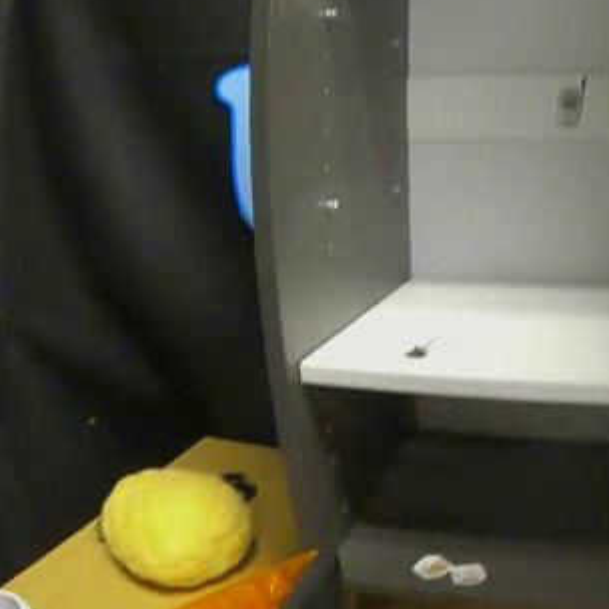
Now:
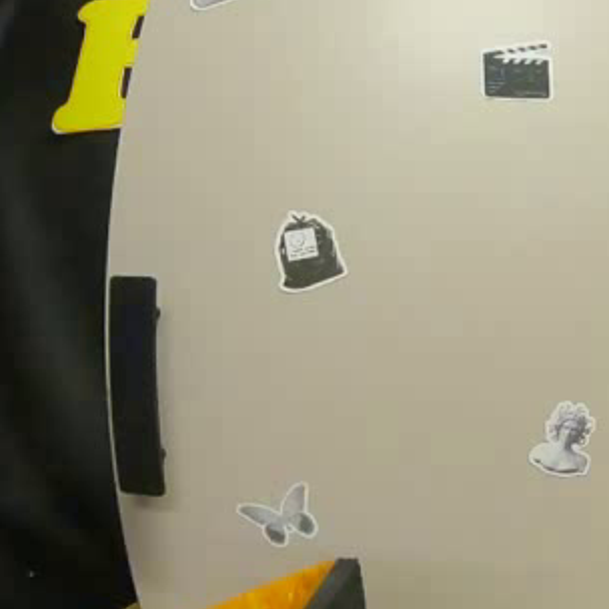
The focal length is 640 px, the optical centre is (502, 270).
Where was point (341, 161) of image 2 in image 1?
moved
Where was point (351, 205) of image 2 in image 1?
moved
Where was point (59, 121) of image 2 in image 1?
out of view
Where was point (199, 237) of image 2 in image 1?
moved
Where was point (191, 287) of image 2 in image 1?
moved
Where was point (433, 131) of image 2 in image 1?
moved
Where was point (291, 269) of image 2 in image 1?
moved
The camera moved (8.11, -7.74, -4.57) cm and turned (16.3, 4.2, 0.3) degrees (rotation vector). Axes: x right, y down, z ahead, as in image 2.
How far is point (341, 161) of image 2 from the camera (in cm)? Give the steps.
Same point in image 1: it moved, so can't triangulate
Estimated depth ≈ 32.4 cm
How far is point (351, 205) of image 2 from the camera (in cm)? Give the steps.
Same point in image 1: it moved, so can't triangulate
Estimated depth ≈ 32.2 cm
